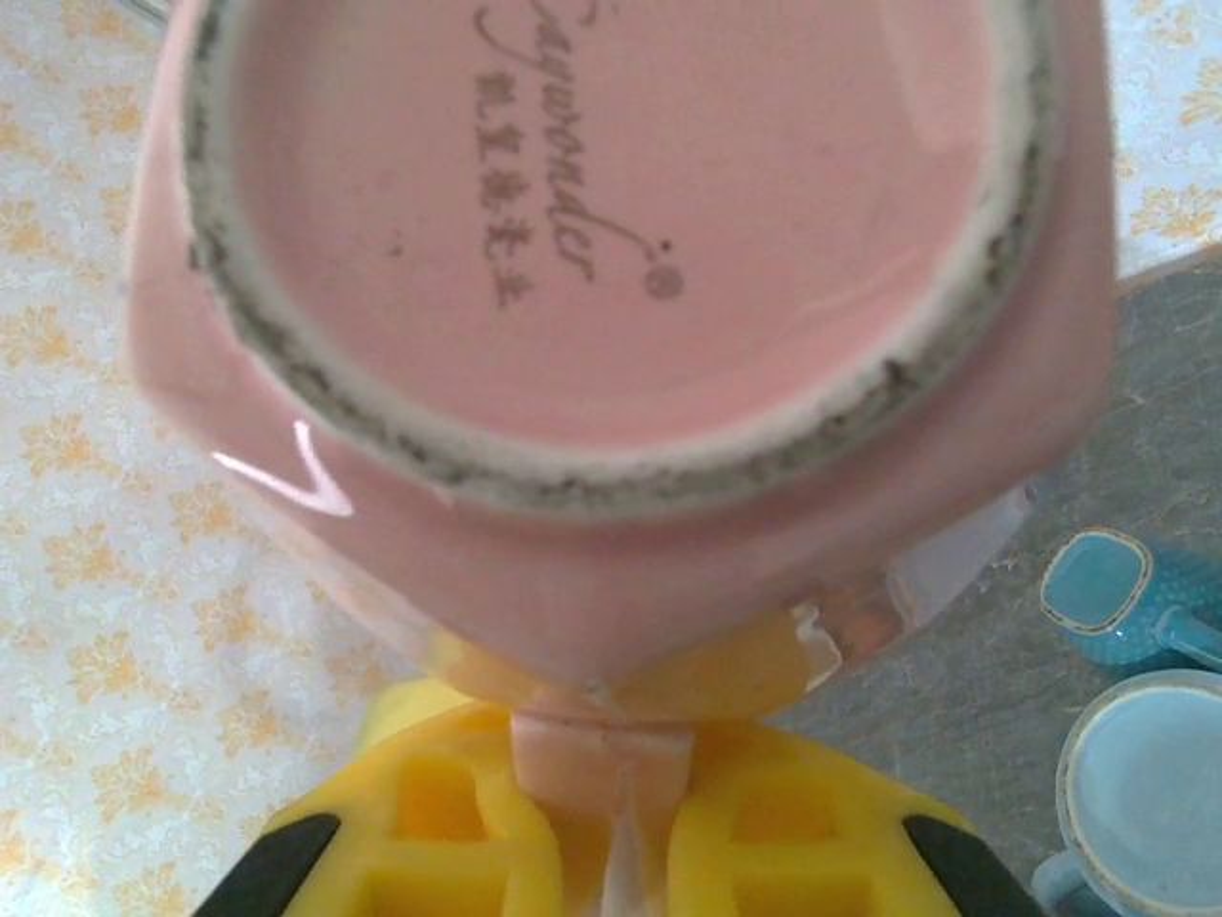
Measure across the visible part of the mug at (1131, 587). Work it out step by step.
True span ≈ 6.0 cm
Endpoints: (1131, 535), (1131, 671)
Span in pixels = 671 - 535 = 136 px
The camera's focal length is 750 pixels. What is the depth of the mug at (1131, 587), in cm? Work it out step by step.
Depth = focal length × true span / span in pixels = 750 × 6.0 / 136 = 33.1 cm
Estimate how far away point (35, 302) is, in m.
0.628
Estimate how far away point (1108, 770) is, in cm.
31.6
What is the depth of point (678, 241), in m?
0.061
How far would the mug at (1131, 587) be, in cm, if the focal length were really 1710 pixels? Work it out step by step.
Depth = focal length × true span / span in pixels = 1710 × 6.0 / 136 = 75.4 cm
